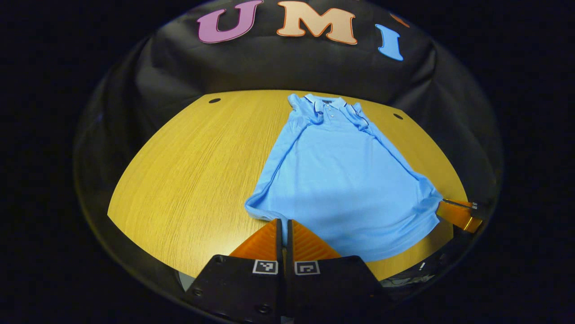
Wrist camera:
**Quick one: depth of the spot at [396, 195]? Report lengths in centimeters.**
It's 20.3 cm away.

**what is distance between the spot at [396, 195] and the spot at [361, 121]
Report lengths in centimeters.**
Roughly 24.3 cm in a straight line.

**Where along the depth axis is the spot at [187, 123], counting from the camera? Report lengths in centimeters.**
37.3 cm or so.

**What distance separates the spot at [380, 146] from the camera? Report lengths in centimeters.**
Somewhere near 30.0 cm.

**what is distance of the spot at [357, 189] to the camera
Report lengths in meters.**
Around 0.219 m.

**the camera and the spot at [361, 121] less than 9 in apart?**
Nope

